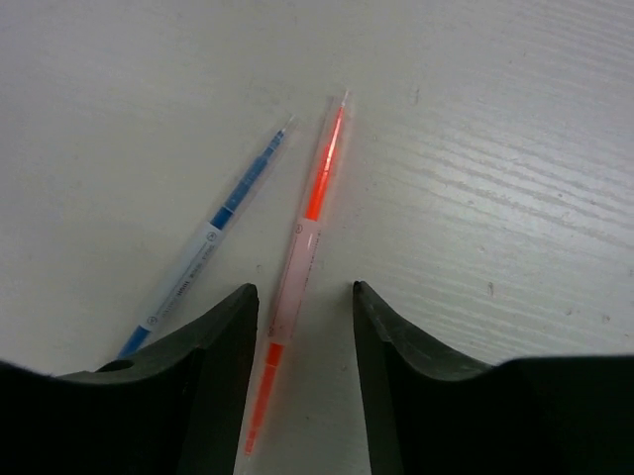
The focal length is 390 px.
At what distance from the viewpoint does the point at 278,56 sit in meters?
0.157

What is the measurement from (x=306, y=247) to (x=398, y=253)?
0.036 metres

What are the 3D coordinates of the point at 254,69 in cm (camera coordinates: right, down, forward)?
(-2.6, -6.9, 15.7)

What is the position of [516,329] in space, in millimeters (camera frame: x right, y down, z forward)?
(74, 33, 146)

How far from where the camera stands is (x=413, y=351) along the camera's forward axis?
0.266 feet

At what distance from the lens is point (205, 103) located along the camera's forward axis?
15.8 cm

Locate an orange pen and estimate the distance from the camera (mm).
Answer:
(309,237), 153 mm

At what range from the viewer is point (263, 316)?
6.05 inches

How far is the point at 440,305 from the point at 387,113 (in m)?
0.077

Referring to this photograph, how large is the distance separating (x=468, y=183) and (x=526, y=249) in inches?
1.31

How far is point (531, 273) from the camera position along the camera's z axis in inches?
5.77

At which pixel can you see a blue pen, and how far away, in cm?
(210, 244), 15.6 cm

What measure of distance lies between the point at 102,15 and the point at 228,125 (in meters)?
0.074

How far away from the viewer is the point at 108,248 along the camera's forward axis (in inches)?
6.29

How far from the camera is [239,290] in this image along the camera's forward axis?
13.5 centimetres

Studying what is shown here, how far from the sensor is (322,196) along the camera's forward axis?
15.3cm
